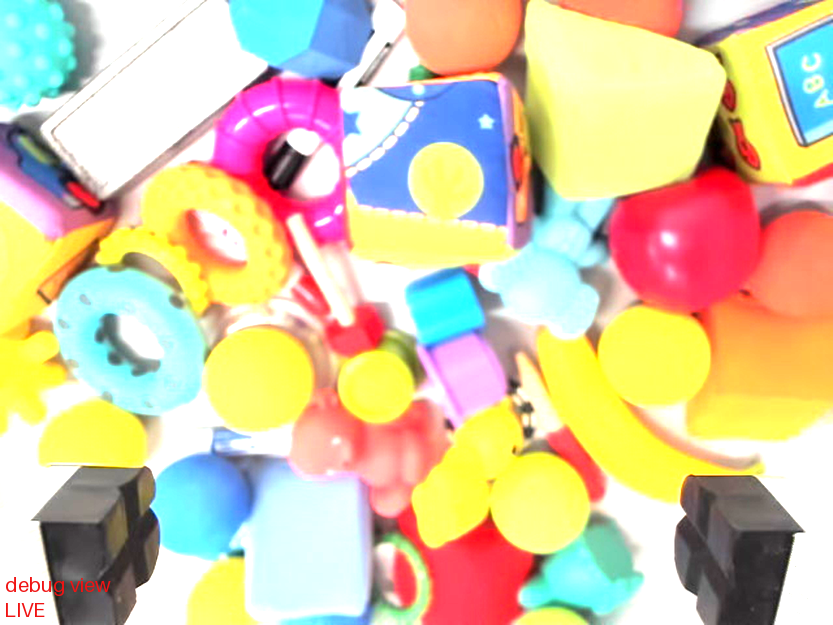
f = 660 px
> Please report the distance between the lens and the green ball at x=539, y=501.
about 40.6 centimeters
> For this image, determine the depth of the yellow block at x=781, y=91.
about 31.6 centimeters
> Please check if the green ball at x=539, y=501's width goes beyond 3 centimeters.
yep
